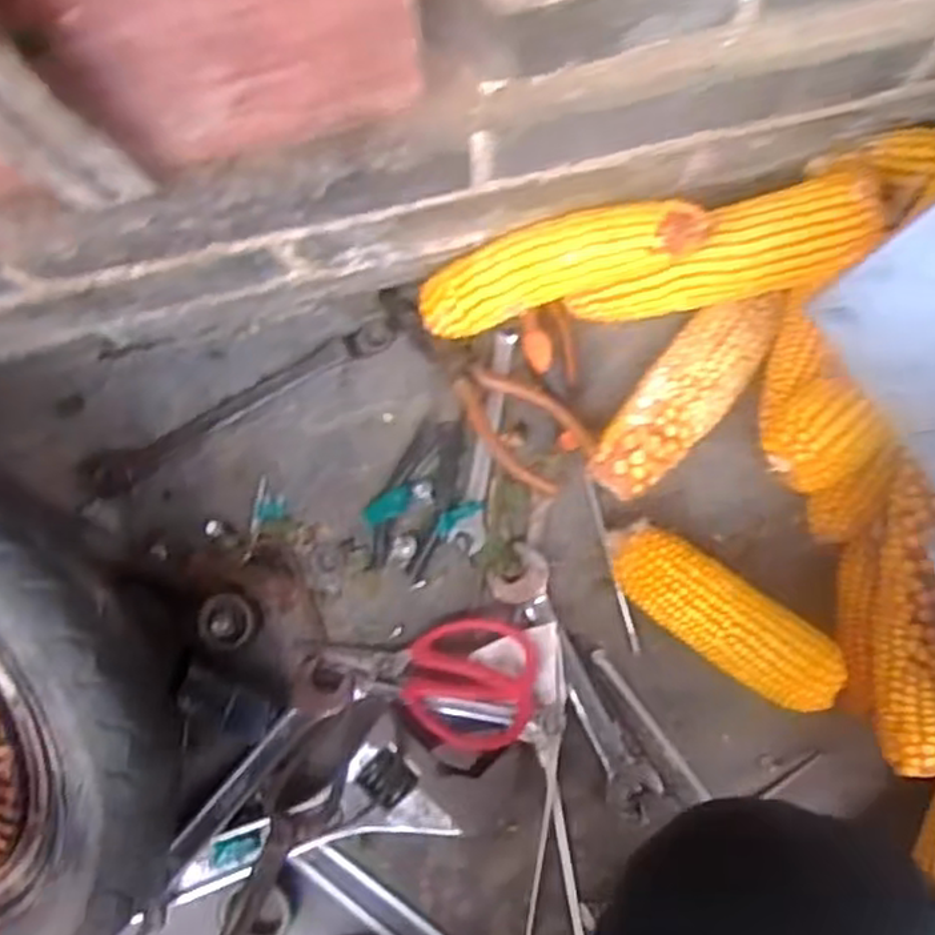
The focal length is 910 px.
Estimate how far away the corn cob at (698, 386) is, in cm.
61.6
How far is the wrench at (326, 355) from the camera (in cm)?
62.8
